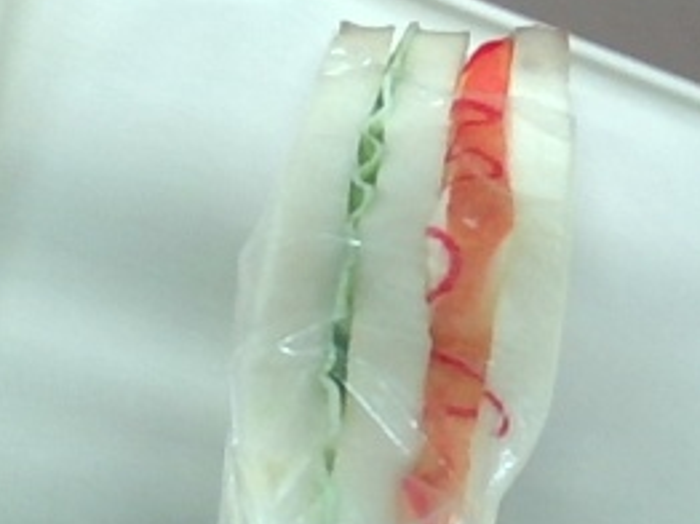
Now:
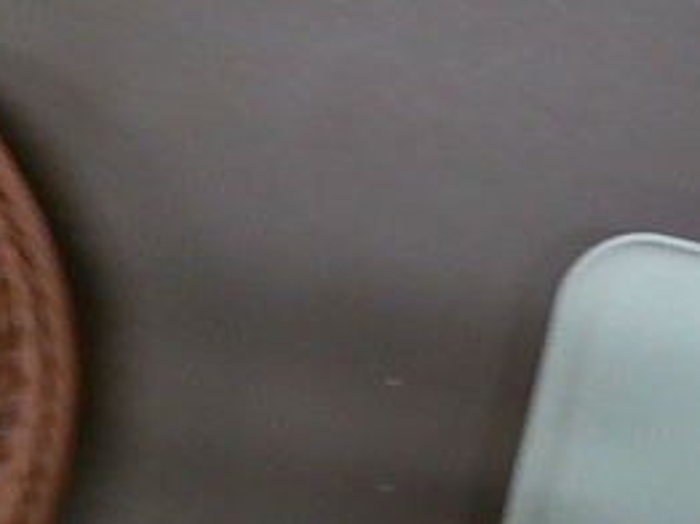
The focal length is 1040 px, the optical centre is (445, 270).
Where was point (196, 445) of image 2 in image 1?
out of view
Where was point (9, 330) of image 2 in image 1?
out of view
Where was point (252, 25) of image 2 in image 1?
out of view
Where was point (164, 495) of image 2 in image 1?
out of view
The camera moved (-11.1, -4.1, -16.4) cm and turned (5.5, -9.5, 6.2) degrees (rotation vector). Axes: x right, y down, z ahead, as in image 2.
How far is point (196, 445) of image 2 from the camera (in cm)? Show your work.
In image 1: out of view, so can't triangulate
Estimated depth ≈ 43.2 cm
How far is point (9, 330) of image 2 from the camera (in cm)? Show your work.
In image 1: out of view, so can't triangulate
Estimated depth ≈ 41.6 cm
